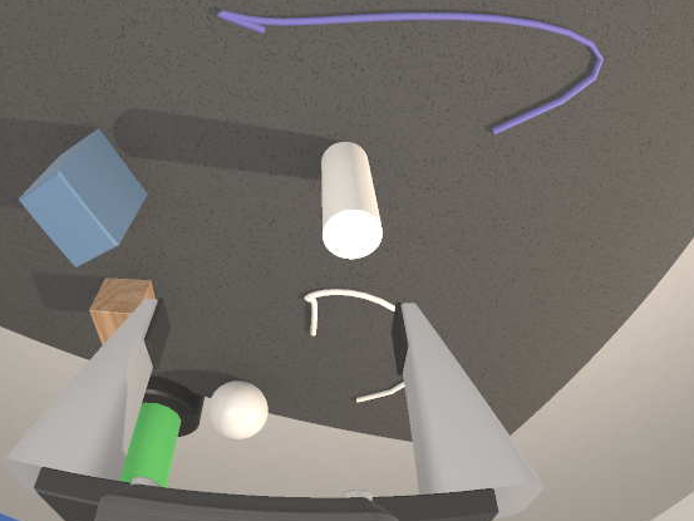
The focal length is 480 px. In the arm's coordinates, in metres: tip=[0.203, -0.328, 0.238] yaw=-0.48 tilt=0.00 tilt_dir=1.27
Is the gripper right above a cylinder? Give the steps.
Cylinder: at (349, 202)
Spot straight below the gripper: (300, 94)
Gap right in the image ≈ 0.027 m
Gap up in the image ≈ -0.032 m
Image right, in the arm's axes = (cos(yaw), sin(yaw)) = (cos(-0.48), sin(-0.48)) = (0.887, -0.462)
Image up, in the arm's axes = (-sin(yaw), cos(yaw)) = (0.462, 0.887)
Move = gap right · image right + gap up · image up = 0.027 · (0.887, -0.462) + (-0.032) · (0.462, 0.887) = (0.009, -0.041) m
Target = tip + move = (0.203, -0.328) + (0.009, -0.041) = (0.212, -0.369) m
Distance to move = √(0.009² + (-0.041)²) = 0.042 m
Lined up (within 0.02 m)? 0.042 ≥ 0.02, so no
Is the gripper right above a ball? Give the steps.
Ball: at (237, 409)
Spot straight below the gripper: (300, 94)
Gap right in the image ≈ -0.058 m
Gap up in the image ≈ -0.267 m
Image right, in the arm's axes = (cos(yaw), sin(yaw)) = (cos(-0.48), sin(-0.48)) = (0.887, -0.462)
Image up, in the arm's axes = (-sin(yaw), cos(yaw)) = (0.462, 0.887)
Move = gap right · image right + gap up · image up = -0.058 · (0.887, -0.462) + (-0.267) · (0.462, 0.887) = (-0.175, -0.210) m
Target = tip + move = (0.203, -0.328) + (-0.175, -0.210) = (0.028, -0.538) m
Distance to move = √((-0.175)² + (-0.210)²) = 0.273 m
Lined up (within 0.02 m)? 0.273 ≥ 0.02, so no
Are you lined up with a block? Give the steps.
Block: at (85, 198)
Spot straight below the gripper: (300, 94)
Gap right in the image ≈ -0.127 m
Gap up in the image ≈ -0.039 m
Image right, in the arm's axes = (cos(yaw), sin(yaw)) = (cos(-0.48), sin(-0.48)) = (0.887, -0.462)
Image up, in the arm's axes = (-sin(yaw), cos(yaw)) = (0.462, 0.887)
Move = gap right · image right + gap up · image up = -0.127 · (0.887, -0.462) + (-0.039) · (0.462, 0.887) = (-0.131, 0.024) m
Target = tip + move = (0.203, -0.328) + (-0.131, 0.024) = (0.072, -0.304) m
Distance to move = √((-0.131)² + 0.024²) = 0.133 m
Lined up (within 0.02 m)? 0.133 ≥ 0.02, so no
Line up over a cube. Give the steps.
Cube: at (117, 303)
Spot straight below the gripper: (300, 94)
Gap right in the image ≈ -0.146 m
Gap up in the image ≈ -0.151 m
Image right, in the arm's axes = (cos(yaw), sin(yaw)) = (cos(-0.48), sin(-0.48)) = (0.887, -0.462)
Image up, in the arm's axes = (-sin(yaw), cos(yaw)) = (0.462, 0.887)
Move = gap right · image right + gap up · image up = -0.146 · (0.887, -0.462) + (-0.151) · (0.462, 0.887) = (-0.199, -0.066) m
Target = tip + move = (0.203, -0.328) + (-0.199, -0.066) = (0.004, -0.394) m
Distance to move = √((-0.199)² + (-0.066)²) = 0.210 m
Lined up before the move (within 0.02 m)? 0.210 ≥ 0.02, so no
